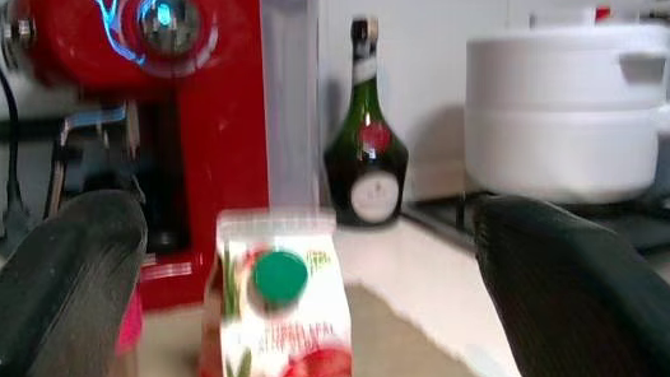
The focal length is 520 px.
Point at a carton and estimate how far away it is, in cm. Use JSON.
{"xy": [280, 345], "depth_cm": 26.4}
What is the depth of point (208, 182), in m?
0.430
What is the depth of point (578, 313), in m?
0.069
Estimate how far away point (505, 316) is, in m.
0.090
